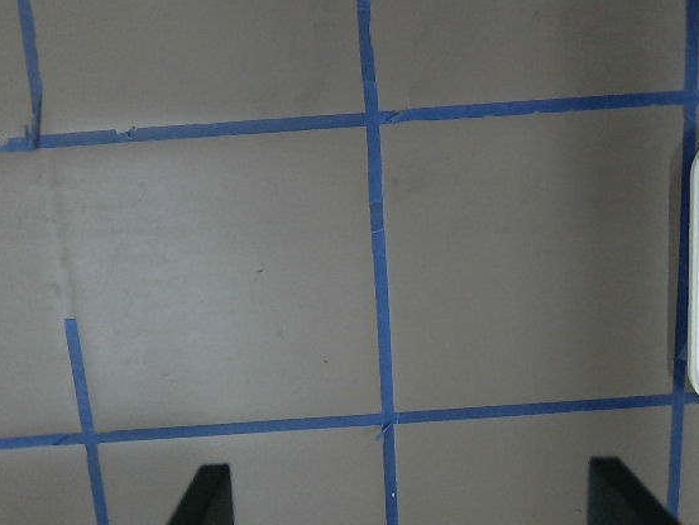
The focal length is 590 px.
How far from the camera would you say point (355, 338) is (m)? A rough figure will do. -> Looks like 0.47 m.
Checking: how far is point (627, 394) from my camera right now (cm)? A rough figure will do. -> Close to 48 cm.
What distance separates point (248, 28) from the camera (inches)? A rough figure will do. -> Somewhere near 17 in.
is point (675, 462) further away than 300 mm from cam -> yes
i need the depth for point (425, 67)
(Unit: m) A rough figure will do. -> Roughly 0.43 m.
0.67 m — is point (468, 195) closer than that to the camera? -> yes
